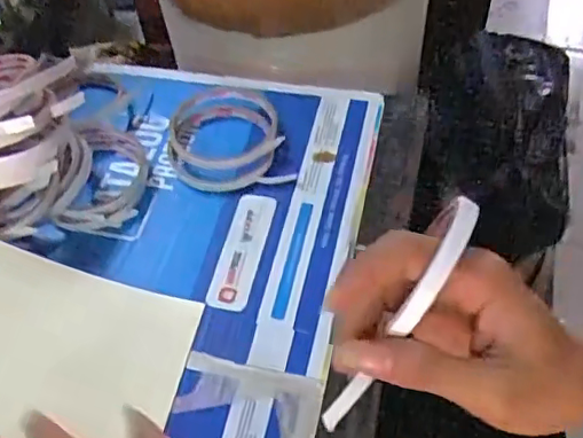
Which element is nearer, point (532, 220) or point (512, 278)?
point (512, 278)

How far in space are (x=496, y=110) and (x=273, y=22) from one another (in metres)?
0.406

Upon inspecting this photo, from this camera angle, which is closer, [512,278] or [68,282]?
[512,278]

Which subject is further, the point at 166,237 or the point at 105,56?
the point at 105,56

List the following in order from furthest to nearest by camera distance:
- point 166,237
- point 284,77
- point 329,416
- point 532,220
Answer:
point 532,220 → point 284,77 → point 166,237 → point 329,416

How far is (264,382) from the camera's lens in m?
0.389

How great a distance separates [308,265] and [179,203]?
4.50 inches

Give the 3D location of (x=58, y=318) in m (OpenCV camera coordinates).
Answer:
(-0.156, 0.066, 0.431)

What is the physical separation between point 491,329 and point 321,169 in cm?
22.8

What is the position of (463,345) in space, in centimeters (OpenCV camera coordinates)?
(8.3, 6.1, 32.2)

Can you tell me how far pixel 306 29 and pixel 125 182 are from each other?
0.732 feet

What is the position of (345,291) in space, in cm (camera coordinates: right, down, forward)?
(2.4, 3.2, 29.1)

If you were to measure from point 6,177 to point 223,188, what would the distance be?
148mm

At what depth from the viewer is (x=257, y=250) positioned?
17.54 inches

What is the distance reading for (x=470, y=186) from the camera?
0.864 metres

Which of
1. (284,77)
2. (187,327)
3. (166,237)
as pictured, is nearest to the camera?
(187,327)

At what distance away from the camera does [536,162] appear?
0.864 m

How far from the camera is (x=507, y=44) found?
2.898 ft

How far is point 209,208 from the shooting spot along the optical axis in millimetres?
477

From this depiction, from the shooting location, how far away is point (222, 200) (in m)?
0.472

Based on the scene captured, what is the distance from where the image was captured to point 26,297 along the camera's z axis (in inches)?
17.01

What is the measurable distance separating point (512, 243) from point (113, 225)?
580mm

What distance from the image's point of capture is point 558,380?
281 millimetres
